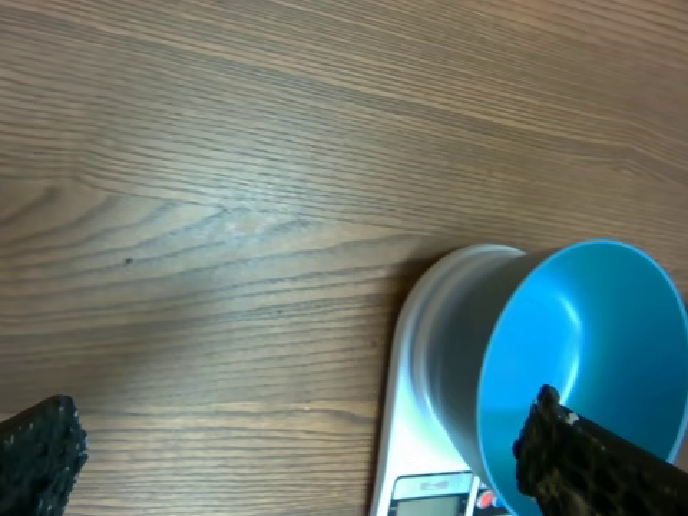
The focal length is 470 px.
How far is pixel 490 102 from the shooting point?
1.187ft

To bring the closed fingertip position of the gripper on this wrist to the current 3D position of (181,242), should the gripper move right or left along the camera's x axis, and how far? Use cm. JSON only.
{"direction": "left", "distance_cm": 8.8}

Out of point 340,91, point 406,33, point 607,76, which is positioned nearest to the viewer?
point 340,91

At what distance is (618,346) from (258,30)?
0.314 m

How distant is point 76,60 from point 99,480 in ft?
0.763

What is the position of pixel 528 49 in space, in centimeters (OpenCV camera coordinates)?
(14.5, -16.5, 37.7)

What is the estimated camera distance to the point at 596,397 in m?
0.334

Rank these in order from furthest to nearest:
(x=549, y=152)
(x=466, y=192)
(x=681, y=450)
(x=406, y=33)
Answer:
(x=681, y=450), (x=549, y=152), (x=466, y=192), (x=406, y=33)

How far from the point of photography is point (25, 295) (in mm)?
233

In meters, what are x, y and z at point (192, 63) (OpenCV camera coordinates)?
(-0.089, -0.114, 0.267)

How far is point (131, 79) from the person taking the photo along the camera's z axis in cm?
25.2

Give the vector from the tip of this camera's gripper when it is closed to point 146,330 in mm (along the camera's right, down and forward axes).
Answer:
(-106, 8, 164)

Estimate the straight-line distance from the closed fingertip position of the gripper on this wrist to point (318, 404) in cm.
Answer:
22.2

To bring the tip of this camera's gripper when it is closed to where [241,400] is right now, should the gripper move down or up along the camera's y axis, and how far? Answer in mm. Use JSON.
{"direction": "down", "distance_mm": 54}

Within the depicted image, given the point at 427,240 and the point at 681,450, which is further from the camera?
the point at 681,450

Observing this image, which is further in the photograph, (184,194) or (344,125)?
(344,125)

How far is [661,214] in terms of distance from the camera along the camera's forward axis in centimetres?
45.1

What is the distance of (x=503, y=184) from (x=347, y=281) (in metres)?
0.152

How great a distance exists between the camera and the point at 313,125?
0.985 feet

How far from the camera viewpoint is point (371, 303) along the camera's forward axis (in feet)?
1.058

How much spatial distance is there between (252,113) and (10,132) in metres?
0.131

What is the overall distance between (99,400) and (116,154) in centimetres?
13.8

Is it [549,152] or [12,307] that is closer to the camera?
[12,307]

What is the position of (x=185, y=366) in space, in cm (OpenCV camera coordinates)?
(-9.4, 6.4, 26.9)

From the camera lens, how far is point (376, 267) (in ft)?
1.059

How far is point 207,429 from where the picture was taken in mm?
276

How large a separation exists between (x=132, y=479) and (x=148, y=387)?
0.054m
